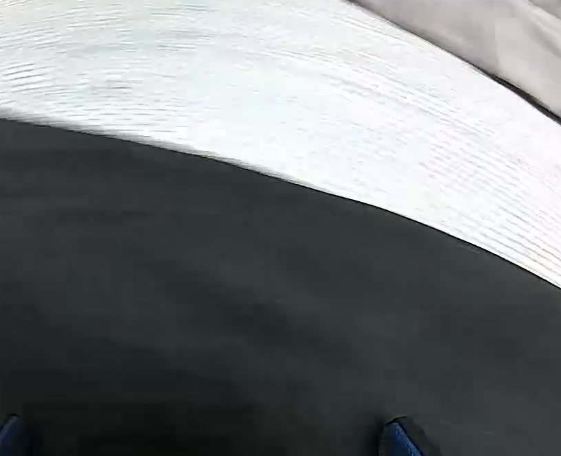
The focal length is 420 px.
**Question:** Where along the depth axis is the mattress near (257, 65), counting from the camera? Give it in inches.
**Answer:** Roughly 10.7 in

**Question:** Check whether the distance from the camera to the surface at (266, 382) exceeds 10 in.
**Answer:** No

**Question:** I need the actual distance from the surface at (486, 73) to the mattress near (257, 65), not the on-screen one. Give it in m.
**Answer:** Roughly 0.253 m

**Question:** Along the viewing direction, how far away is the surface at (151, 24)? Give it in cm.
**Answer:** Roughly 29.8 cm

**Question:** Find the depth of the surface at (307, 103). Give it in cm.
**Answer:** Roughly 25.0 cm

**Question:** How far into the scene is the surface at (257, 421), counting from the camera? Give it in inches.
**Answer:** Roughly 5.5 in

